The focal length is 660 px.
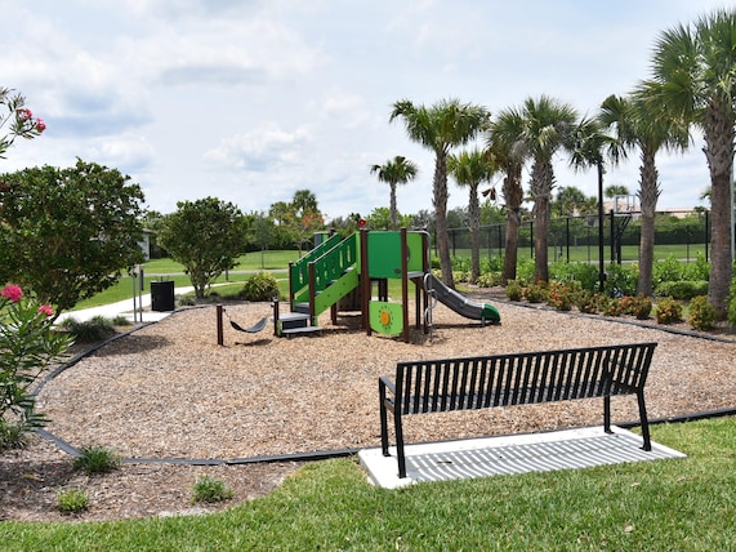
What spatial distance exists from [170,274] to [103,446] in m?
32.4

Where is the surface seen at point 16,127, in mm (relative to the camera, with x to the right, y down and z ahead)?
(-2770, -1172, 5129)

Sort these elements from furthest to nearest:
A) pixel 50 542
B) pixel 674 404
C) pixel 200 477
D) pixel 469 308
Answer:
pixel 469 308, pixel 674 404, pixel 200 477, pixel 50 542

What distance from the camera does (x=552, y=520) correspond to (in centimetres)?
354

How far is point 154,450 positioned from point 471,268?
23.7 m

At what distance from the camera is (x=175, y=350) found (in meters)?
10.8

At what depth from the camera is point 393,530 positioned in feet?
11.5

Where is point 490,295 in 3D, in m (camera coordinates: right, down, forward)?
(3.78, 0.62, 20.42)

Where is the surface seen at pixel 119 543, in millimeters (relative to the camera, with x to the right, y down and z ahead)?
(-1315, 1414, 3454)

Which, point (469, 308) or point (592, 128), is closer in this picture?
point (469, 308)

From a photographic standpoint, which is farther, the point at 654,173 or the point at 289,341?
the point at 654,173

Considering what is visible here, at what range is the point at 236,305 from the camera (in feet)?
60.5

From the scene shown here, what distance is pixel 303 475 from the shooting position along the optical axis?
468 centimetres

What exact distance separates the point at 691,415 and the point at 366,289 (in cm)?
672

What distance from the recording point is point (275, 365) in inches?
366

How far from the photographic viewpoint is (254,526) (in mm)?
3624

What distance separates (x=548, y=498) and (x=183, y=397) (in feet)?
15.6

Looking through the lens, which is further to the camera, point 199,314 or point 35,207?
point 199,314

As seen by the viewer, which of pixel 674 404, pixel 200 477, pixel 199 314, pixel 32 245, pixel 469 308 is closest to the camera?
pixel 200 477

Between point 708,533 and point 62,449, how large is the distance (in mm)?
4774

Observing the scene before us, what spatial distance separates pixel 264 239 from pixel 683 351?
146 feet

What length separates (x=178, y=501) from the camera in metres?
4.30

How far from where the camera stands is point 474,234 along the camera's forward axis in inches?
1028
